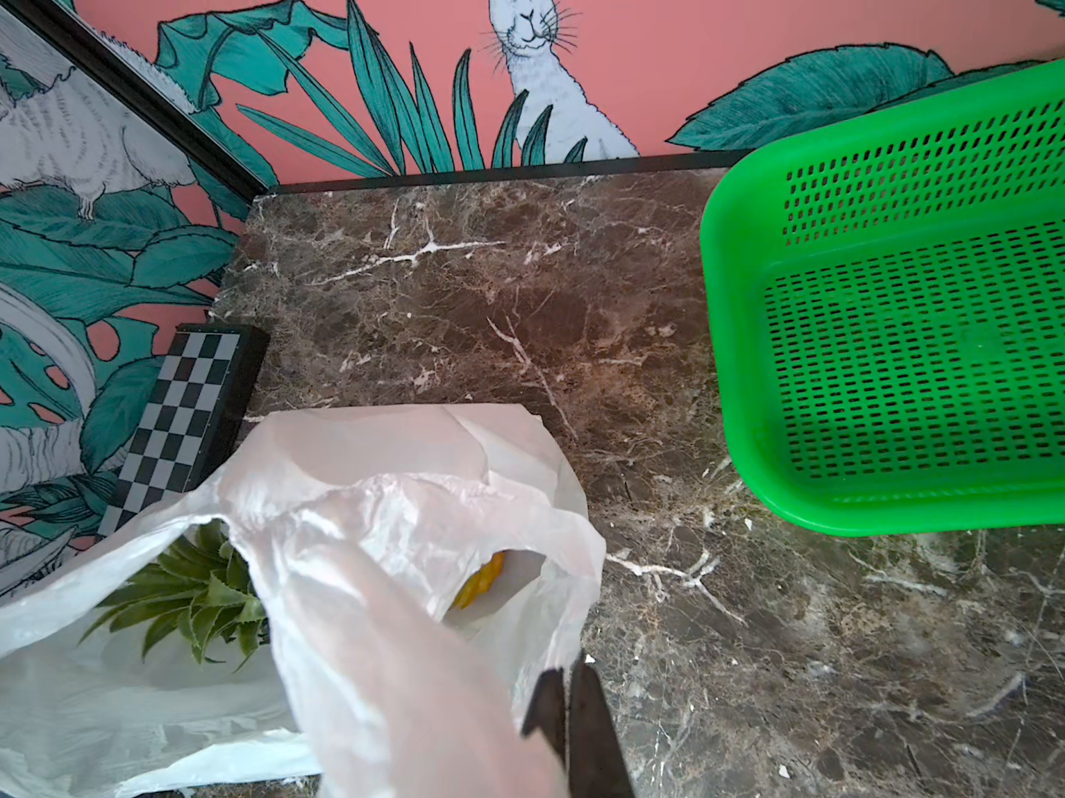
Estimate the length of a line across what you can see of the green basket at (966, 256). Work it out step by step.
Actual span: about 26.9 cm
Edge pixels: (964, 88), (989, 526)
Apparent span = sqrt((989 - 964)^2 + (526 - 88)^2) = 439 px
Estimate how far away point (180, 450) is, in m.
0.563
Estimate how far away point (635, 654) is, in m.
0.371
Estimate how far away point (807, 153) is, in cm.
34.1
